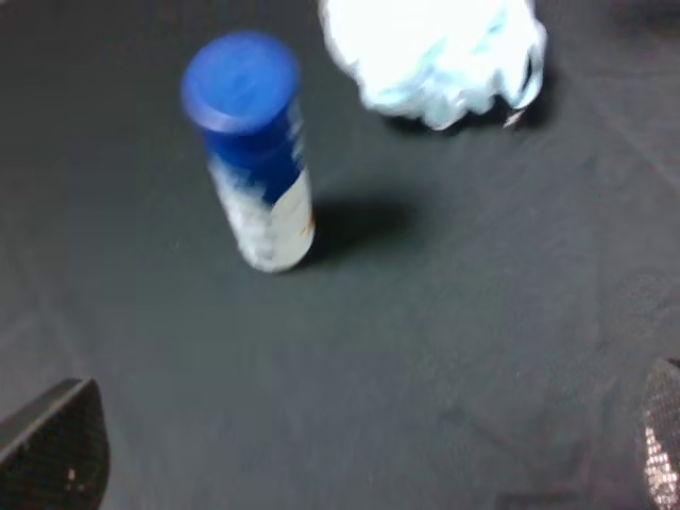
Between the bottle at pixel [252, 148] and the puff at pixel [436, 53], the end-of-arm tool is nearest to the bottle.
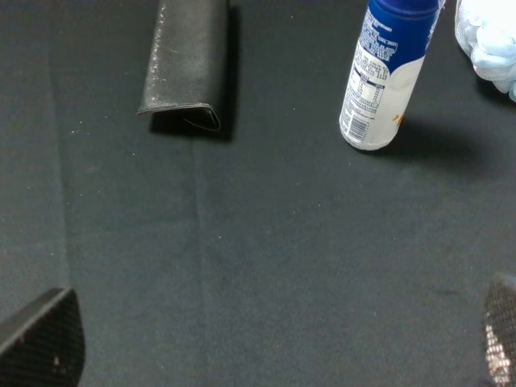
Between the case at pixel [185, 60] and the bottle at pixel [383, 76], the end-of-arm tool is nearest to the bottle.
